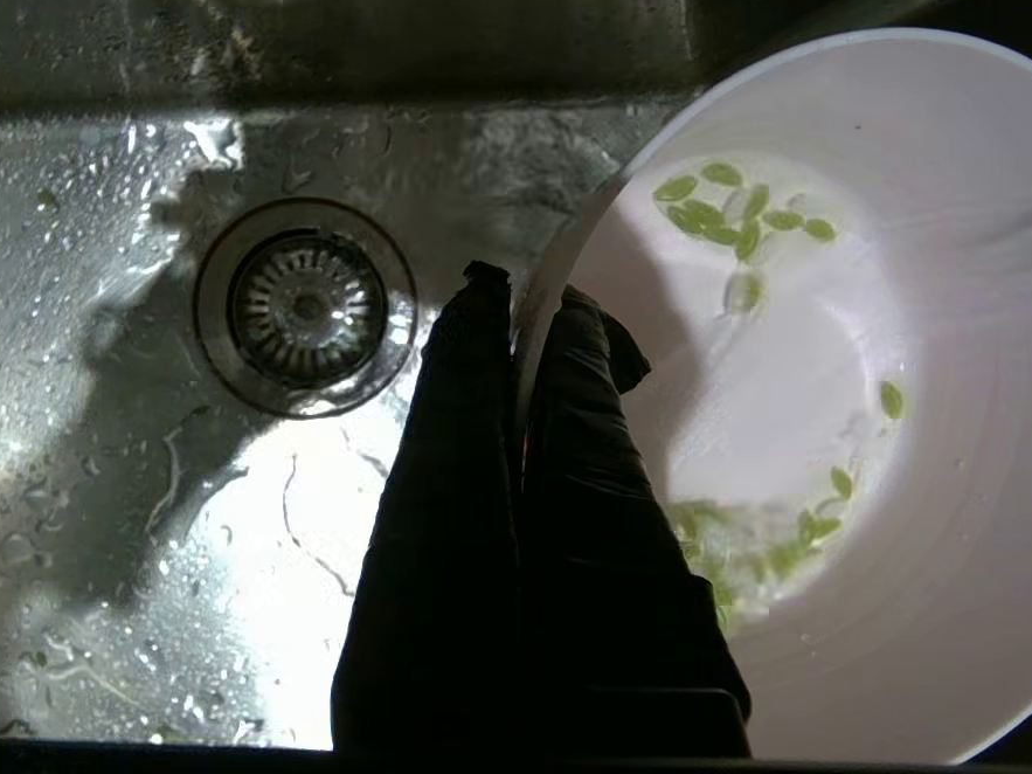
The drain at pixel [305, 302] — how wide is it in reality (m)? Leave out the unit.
0.112
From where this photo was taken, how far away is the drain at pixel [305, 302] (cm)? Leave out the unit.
39.8
